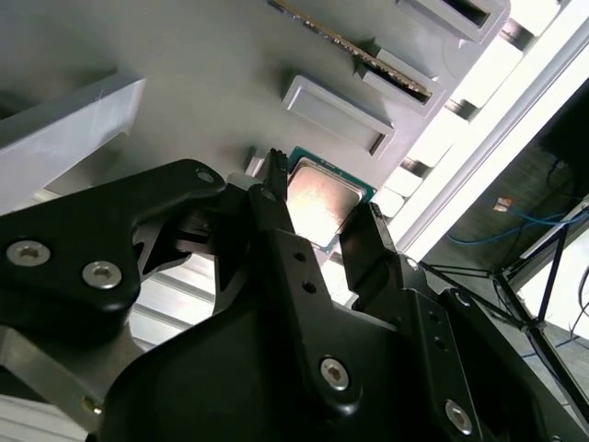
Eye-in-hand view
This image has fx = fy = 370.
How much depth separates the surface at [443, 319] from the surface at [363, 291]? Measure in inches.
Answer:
1.4 inches behind.
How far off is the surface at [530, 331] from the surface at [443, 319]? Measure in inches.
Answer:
It's about 42.9 inches.
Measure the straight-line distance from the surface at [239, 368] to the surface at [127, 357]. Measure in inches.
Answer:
roughly 0.8 inches
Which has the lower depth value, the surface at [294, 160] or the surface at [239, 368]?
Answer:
Should be the surface at [239, 368].
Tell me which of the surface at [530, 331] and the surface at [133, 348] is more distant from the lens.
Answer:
The surface at [530, 331], by depth.
